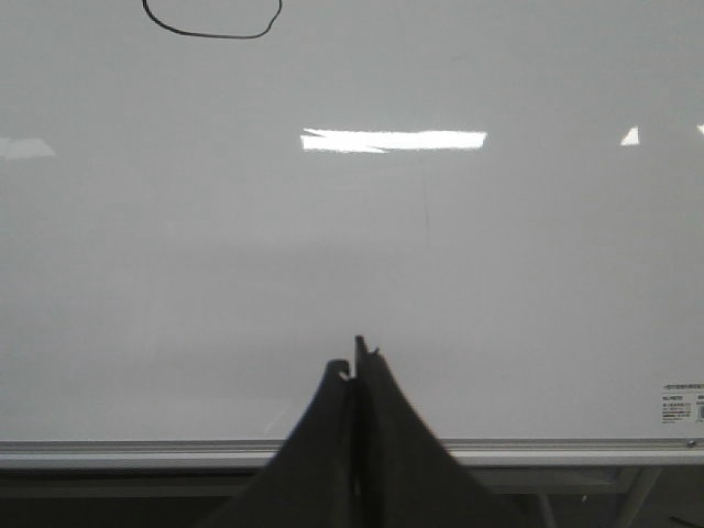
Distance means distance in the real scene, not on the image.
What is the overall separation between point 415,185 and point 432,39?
0.090 m

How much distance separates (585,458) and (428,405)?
10.9 cm

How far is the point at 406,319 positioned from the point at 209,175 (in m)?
0.156

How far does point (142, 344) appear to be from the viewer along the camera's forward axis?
355 mm

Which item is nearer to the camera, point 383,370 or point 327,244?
point 383,370

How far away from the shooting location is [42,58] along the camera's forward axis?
338mm

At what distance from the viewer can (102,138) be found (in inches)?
13.47

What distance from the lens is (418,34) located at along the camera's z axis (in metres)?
0.336

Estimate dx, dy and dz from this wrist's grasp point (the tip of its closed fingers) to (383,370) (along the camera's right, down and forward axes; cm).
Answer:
(0.4, -0.9, -1.1)

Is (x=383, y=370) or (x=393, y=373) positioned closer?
(x=383, y=370)

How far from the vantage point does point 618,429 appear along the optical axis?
0.359 m

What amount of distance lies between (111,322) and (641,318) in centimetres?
34.1

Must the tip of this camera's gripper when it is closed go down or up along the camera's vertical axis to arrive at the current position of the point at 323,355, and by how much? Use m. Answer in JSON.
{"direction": "down", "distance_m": 0.036}

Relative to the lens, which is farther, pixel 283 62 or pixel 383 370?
pixel 283 62

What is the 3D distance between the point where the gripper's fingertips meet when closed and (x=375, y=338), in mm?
238

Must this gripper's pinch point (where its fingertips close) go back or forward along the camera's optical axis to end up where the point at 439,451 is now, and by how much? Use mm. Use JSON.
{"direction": "back", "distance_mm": 39}

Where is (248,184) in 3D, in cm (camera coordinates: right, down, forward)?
(-6.4, -4.3, 34.3)

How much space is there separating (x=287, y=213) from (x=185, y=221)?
0.214 feet

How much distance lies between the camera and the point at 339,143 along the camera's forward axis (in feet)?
1.118

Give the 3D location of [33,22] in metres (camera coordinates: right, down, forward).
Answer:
(-0.194, -0.141, 0.337)

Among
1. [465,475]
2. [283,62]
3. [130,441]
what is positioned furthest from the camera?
[130,441]

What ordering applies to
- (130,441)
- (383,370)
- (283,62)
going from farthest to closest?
(130,441)
(283,62)
(383,370)

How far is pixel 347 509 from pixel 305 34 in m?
0.318

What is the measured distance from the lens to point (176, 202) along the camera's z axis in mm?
345

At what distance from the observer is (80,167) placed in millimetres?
344

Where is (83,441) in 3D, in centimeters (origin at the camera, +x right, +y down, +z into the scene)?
(-17.8, 12.8, 36.7)

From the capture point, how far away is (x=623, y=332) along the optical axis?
1.149 feet
